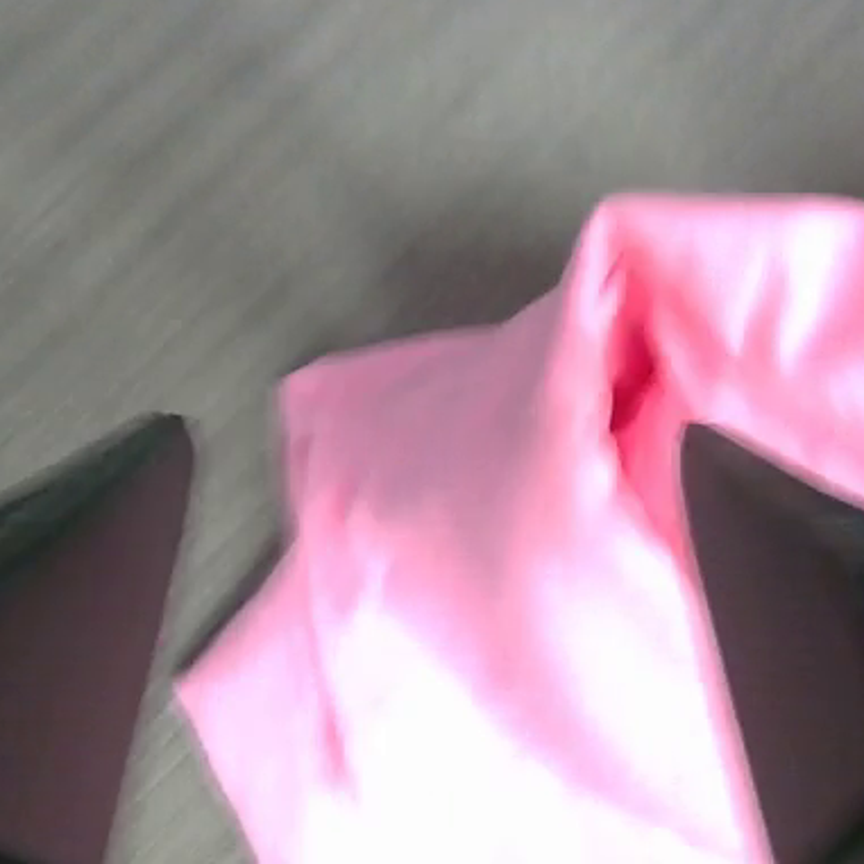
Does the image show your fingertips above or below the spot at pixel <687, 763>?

above

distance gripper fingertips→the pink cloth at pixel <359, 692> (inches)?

5.2in

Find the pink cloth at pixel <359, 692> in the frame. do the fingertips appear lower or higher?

higher

